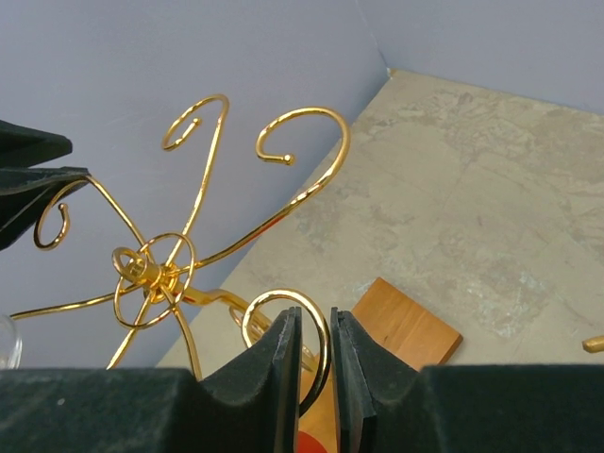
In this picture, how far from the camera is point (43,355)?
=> 22 inches
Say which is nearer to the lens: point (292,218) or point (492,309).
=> point (492,309)
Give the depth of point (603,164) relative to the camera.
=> 17 inches
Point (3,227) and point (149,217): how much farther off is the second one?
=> 12 inches
